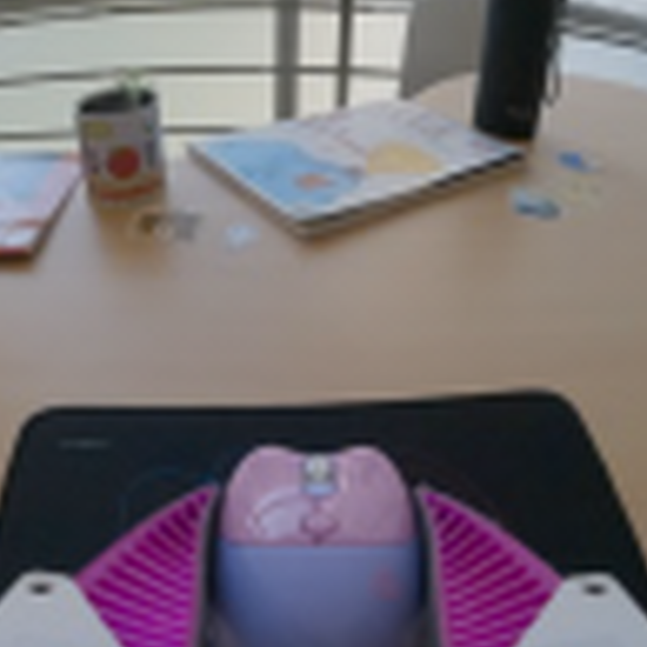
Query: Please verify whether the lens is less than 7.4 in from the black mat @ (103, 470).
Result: no
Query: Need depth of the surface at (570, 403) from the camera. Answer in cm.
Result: Its depth is about 30.6 cm.
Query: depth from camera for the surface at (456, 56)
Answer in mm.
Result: Somewhere near 1229 mm.
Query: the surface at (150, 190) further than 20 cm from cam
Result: yes
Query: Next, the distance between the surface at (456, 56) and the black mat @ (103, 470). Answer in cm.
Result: About 125.8 cm.
